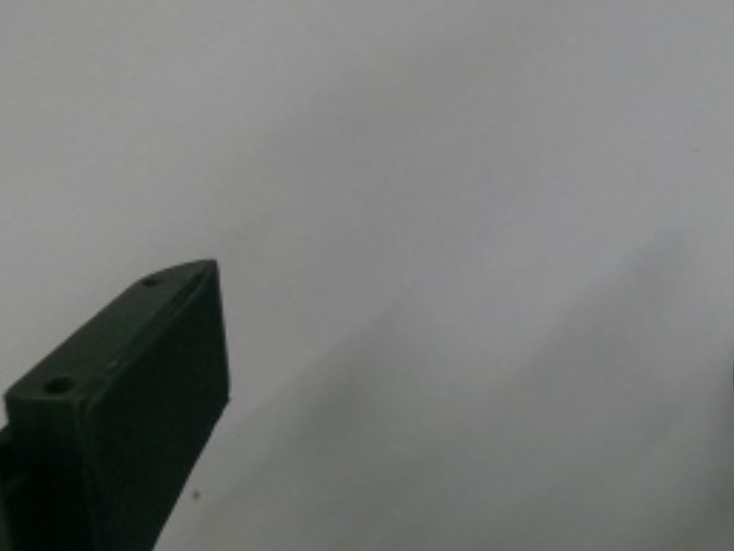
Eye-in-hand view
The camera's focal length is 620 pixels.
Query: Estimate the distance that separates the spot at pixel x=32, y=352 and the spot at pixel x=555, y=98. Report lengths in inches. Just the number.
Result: 5.1
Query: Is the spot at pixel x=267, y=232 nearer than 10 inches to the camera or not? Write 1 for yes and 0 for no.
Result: 1
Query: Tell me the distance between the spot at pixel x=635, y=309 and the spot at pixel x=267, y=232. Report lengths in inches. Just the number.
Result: 3.2
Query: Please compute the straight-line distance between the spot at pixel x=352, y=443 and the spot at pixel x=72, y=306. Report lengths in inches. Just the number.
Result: 2.9
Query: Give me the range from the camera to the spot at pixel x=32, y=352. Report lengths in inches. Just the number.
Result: 5.7
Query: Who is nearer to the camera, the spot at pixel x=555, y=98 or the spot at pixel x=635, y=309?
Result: spot at pixel x=635, y=309
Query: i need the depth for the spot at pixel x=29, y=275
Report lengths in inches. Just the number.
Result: 6.0
